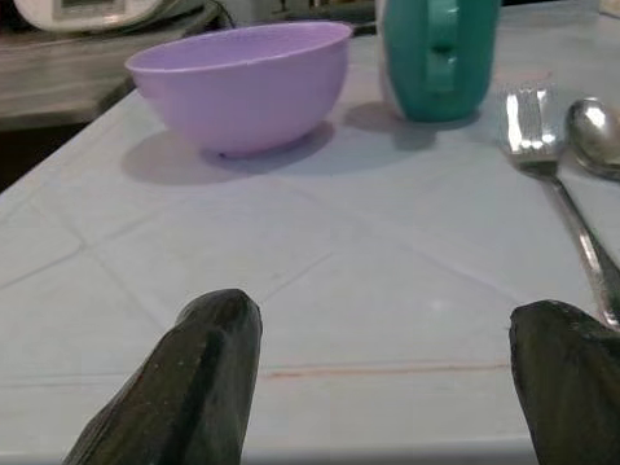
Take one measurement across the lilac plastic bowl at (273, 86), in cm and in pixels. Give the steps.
Physical size ≈ 11.9 cm
Edge pixels: (153, 106), (345, 75)
Apparent size = √((345 − 153)² + (106 − 75)²) = 194 px
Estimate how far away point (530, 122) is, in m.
0.308
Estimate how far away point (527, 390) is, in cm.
9.7
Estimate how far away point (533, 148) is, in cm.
29.3
